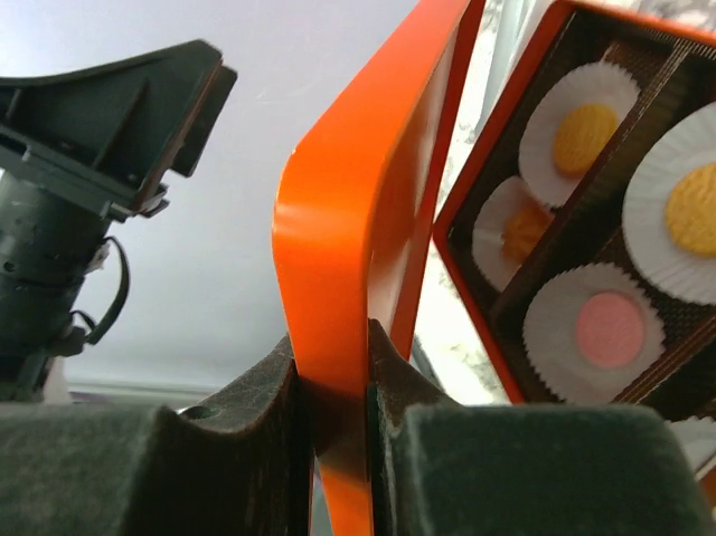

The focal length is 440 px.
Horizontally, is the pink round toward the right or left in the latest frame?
Right
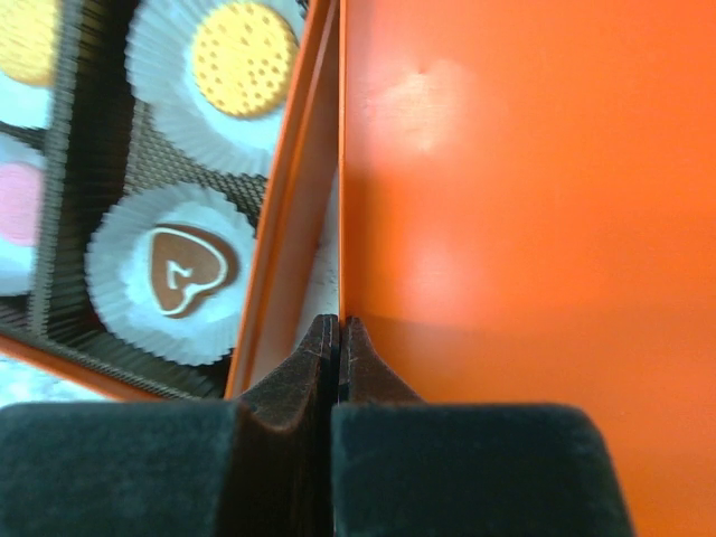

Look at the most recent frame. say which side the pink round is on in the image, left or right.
Left
